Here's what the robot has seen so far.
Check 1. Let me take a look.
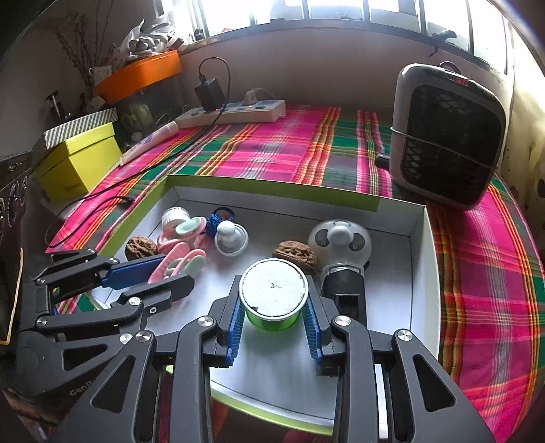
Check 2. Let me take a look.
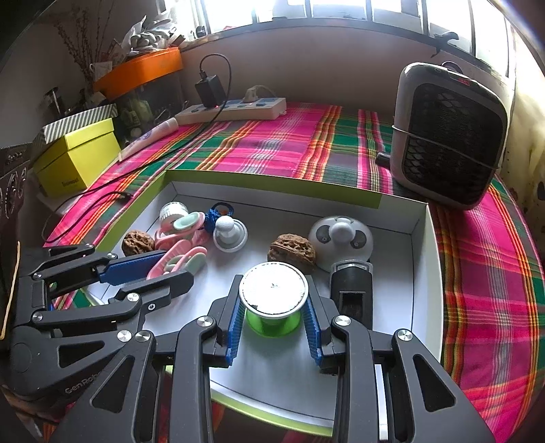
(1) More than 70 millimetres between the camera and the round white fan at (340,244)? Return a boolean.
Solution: true
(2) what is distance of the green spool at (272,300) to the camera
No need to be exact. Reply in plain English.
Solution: The scene depth at the green spool at (272,300) is 94 millimetres.
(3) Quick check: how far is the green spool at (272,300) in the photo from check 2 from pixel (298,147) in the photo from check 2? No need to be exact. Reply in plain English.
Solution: The 3D distance between the green spool at (272,300) in the photo from check 2 and pixel (298,147) in the photo from check 2 comes to 217 millimetres.
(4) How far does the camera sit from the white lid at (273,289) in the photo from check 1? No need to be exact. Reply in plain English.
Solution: Judging by eye, the white lid at (273,289) in the photo from check 1 is 98 millimetres from the camera.
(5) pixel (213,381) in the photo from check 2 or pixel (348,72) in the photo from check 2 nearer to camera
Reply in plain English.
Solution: In the depth comparison of pixel (213,381) in the photo from check 2 and pixel (348,72) in the photo from check 2, the closer one is pixel (213,381) in the photo from check 2.
